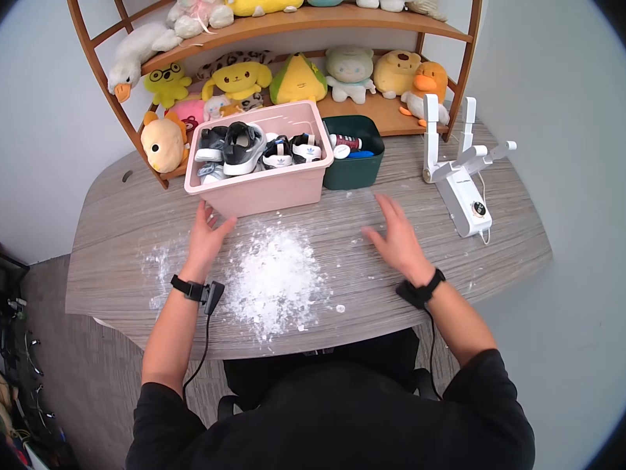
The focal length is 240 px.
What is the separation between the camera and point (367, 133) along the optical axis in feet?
2.048

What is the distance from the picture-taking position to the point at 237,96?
665 mm

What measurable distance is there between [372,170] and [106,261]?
88.7 cm

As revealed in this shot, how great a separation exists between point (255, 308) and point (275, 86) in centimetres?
68.4

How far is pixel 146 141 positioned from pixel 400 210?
2.215ft

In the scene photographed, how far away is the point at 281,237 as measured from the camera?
59.7cm

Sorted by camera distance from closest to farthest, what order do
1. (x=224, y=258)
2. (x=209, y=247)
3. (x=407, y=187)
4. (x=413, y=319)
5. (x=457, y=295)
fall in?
(x=457, y=295) → (x=209, y=247) → (x=413, y=319) → (x=224, y=258) → (x=407, y=187)

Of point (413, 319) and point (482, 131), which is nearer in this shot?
point (413, 319)

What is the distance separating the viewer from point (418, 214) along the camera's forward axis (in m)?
0.609

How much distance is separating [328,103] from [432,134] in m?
0.375

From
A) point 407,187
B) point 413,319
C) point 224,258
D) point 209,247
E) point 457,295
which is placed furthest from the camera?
point 407,187

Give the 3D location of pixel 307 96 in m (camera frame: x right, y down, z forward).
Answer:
(-0.015, -0.457, 0.704)

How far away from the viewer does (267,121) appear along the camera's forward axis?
22.92 inches

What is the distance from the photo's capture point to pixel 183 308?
38.7 centimetres

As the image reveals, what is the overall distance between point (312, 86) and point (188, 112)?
1.392ft

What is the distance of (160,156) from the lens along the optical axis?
54.6 cm

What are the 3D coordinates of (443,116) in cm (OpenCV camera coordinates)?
(44.0, -39.3, 64.9)

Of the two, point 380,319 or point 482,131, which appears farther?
point 482,131

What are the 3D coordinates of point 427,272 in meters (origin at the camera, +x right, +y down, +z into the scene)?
(0.213, 0.070, 0.406)

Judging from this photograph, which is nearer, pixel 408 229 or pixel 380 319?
pixel 408 229

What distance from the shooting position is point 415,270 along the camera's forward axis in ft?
1.341

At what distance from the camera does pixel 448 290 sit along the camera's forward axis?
38.7cm

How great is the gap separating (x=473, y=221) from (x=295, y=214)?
47.4cm
